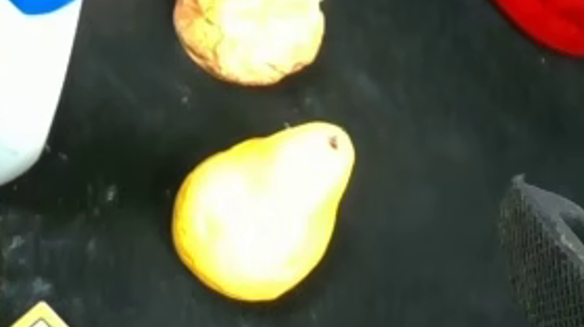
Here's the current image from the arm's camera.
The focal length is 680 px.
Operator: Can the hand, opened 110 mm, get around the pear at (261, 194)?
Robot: yep
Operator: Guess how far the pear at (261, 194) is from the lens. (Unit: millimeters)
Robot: about 268 mm
